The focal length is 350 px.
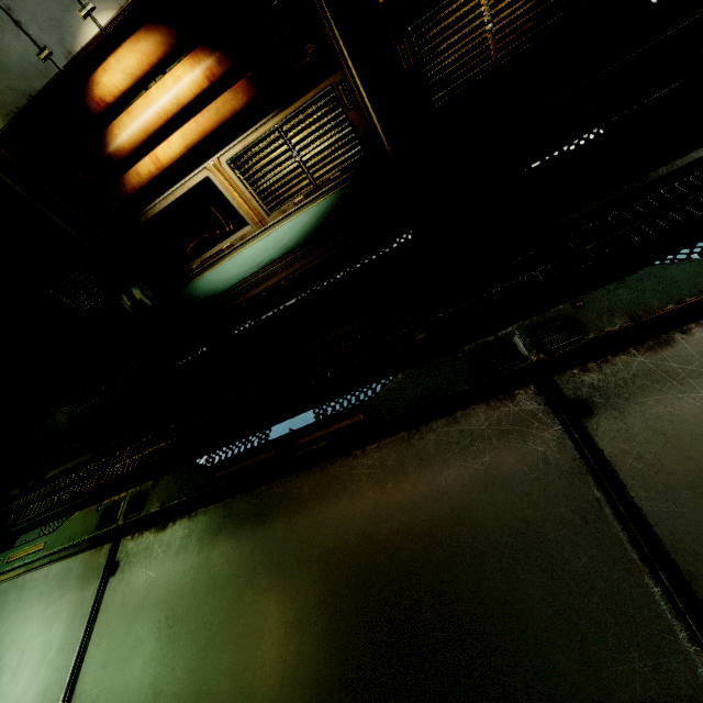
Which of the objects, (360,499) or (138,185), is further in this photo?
(138,185)

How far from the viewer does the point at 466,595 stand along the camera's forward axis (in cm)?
162

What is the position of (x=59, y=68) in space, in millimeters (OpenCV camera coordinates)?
(-2483, -2408, 2992)

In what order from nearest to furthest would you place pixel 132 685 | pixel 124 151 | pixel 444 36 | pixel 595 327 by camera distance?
1. pixel 595 327
2. pixel 132 685
3. pixel 444 36
4. pixel 124 151

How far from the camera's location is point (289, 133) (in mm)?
3541

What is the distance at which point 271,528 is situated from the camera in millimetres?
2336

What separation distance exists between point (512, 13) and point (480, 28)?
278 millimetres

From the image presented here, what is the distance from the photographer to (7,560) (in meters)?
3.64

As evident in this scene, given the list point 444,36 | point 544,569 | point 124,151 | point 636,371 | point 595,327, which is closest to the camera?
point 544,569

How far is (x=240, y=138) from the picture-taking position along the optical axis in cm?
356

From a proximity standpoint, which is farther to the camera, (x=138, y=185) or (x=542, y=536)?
(x=138, y=185)

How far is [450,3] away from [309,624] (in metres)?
4.80

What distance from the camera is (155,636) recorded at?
231 centimetres

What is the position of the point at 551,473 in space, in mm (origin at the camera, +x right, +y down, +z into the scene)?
(983, 601, 1724)

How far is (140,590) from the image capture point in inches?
102

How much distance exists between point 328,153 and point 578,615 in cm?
419

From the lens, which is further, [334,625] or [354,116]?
[354,116]

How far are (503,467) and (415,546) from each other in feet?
2.03

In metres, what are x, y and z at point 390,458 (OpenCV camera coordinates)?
(0.24, 0.67, 2.20)

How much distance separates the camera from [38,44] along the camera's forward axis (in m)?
2.87

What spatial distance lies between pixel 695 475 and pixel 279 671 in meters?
2.17

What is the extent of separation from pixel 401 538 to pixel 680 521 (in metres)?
1.20

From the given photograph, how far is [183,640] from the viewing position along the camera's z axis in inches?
86.1
